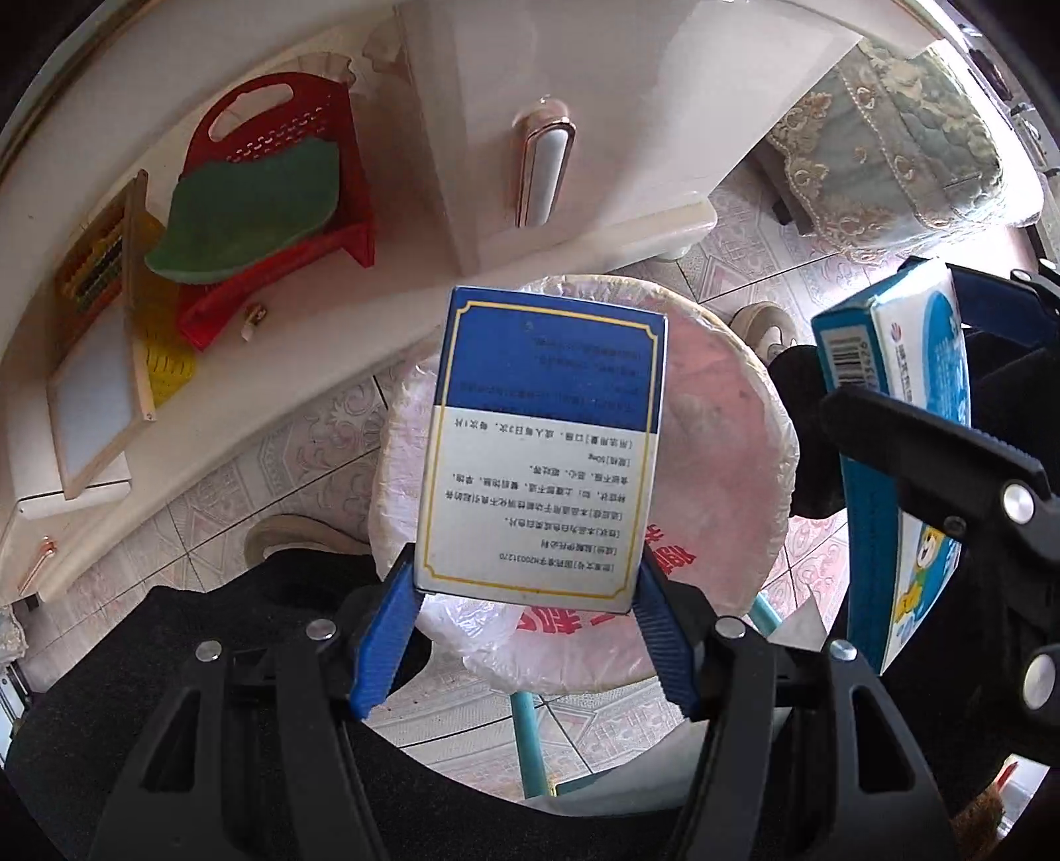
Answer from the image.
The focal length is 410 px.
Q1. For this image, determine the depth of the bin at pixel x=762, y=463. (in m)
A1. 0.232 m.

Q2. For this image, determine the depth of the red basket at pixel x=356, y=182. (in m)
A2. 0.275 m.

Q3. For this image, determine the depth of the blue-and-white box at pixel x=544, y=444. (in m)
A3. 0.103 m.

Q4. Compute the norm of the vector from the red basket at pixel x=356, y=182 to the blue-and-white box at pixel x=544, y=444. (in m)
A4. 0.322 m.

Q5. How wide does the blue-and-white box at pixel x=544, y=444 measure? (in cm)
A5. 5.9 cm.

